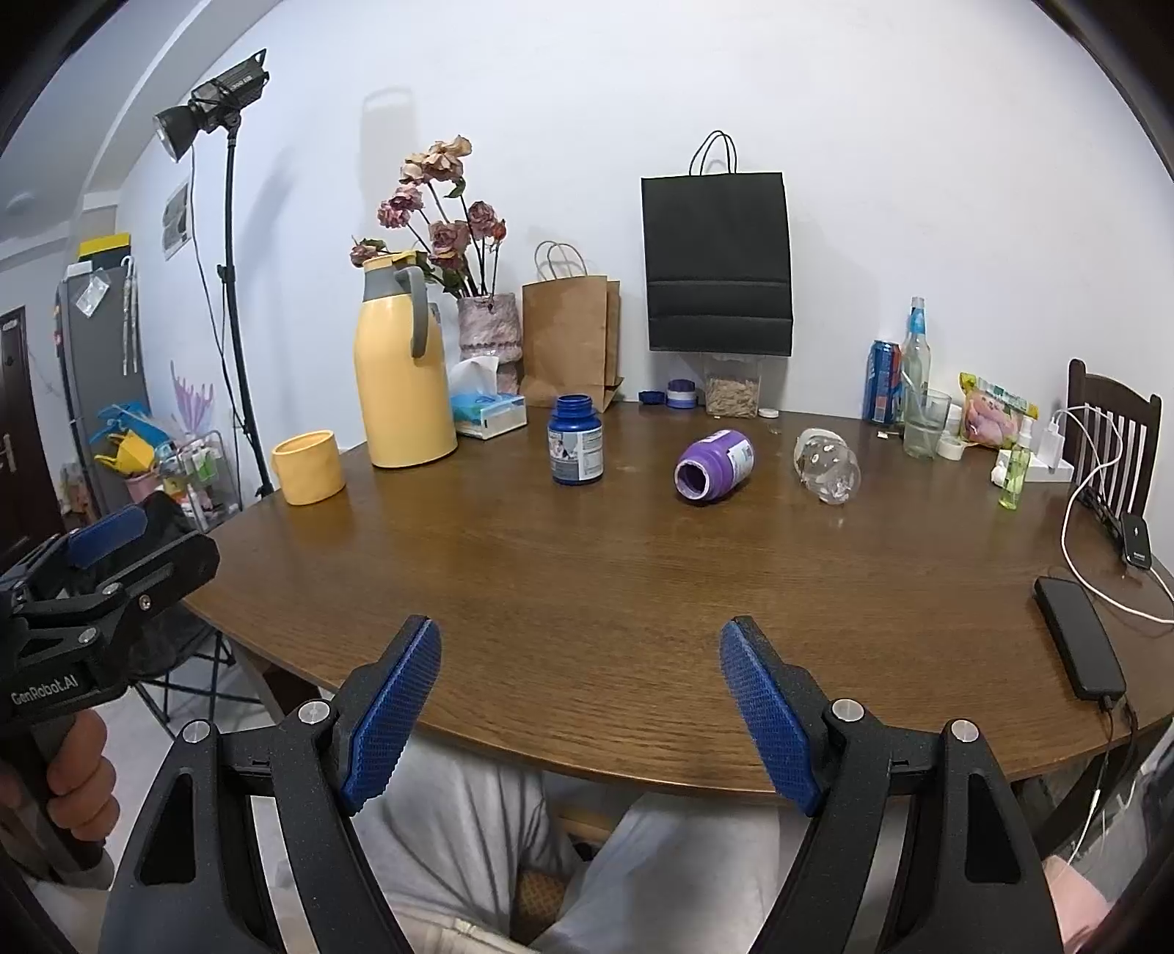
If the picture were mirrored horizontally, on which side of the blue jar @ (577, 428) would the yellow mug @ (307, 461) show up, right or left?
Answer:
right
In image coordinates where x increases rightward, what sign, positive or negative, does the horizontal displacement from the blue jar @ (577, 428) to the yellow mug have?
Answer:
negative
